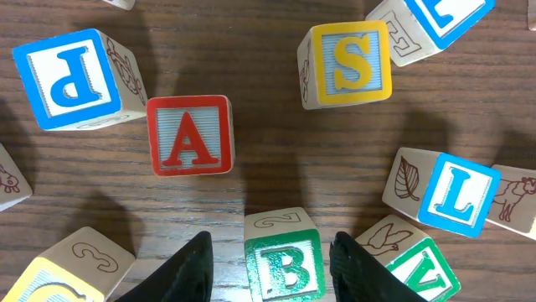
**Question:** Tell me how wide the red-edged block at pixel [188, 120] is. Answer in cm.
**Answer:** 3.0 cm

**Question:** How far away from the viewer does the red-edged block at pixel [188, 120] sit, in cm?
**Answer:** 9.8 cm

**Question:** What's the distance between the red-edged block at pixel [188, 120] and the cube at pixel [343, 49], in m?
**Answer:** 0.063 m

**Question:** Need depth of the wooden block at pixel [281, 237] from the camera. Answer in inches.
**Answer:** 4.2 in

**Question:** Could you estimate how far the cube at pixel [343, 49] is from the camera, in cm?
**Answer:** 10.2 cm

